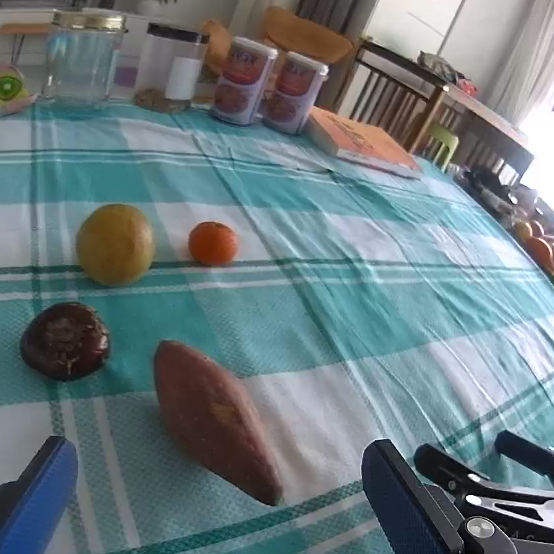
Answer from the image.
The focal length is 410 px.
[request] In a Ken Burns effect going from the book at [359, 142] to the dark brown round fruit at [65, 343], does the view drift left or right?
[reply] left
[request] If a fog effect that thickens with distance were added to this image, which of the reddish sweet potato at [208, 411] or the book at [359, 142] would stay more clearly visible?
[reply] the reddish sweet potato
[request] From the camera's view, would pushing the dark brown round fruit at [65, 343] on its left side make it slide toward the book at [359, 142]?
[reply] yes
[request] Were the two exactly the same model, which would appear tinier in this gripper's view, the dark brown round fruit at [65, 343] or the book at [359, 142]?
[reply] the book
